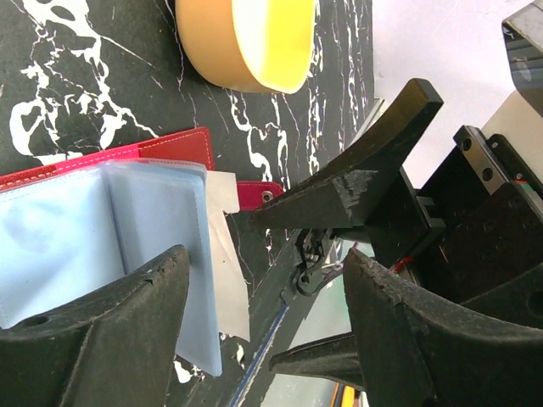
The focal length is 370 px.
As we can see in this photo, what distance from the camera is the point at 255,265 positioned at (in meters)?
0.323

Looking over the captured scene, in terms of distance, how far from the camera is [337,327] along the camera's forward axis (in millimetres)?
595

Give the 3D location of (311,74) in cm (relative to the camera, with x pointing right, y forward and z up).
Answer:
(4.1, 37.7, 13.3)

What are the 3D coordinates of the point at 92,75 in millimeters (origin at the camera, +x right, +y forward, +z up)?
(-80, 163, 57)

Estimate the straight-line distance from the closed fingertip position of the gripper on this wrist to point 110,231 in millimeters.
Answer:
78

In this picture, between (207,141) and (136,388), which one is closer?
(136,388)

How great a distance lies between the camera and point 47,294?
0.490 feet

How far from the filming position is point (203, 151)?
234 millimetres

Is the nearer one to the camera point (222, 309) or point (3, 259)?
point (3, 259)

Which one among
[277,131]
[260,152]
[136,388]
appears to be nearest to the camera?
[136,388]

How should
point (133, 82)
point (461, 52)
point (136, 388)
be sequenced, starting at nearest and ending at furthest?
1. point (136, 388)
2. point (133, 82)
3. point (461, 52)

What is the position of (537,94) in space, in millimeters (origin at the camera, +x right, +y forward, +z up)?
(104, 143, 43)

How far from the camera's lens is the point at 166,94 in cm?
20.3

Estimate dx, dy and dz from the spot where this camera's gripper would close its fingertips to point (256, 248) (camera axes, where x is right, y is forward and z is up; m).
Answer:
(-0.010, 0.169, -0.019)

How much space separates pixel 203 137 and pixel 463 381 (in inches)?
8.01

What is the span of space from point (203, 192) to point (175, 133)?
8.7 cm

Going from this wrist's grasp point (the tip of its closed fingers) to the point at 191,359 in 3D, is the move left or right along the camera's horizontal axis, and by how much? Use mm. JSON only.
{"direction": "left", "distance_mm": 34}

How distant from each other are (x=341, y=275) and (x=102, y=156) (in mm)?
465

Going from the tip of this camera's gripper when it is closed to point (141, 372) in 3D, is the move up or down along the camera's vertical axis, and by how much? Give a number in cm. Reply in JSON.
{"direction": "down", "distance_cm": 2.5}

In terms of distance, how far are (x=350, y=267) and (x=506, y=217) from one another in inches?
2.75

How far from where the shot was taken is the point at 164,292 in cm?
11.2

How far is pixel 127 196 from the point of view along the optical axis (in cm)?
16.2

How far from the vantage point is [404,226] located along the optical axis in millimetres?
203

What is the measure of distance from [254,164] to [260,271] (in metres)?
0.099

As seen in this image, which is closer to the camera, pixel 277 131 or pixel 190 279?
pixel 190 279

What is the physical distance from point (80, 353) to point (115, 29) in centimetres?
15.6

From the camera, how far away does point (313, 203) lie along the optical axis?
0.702 feet
